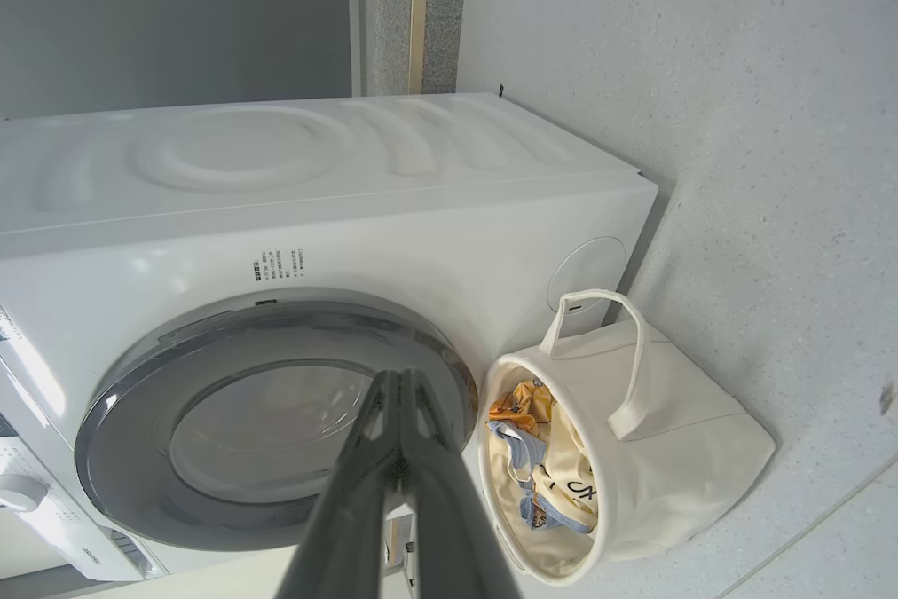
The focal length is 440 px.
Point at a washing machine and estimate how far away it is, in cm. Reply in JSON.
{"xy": [137, 289], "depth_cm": 39.9}
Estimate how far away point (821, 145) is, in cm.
36.5
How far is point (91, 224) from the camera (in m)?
0.379
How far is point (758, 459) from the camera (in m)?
0.426
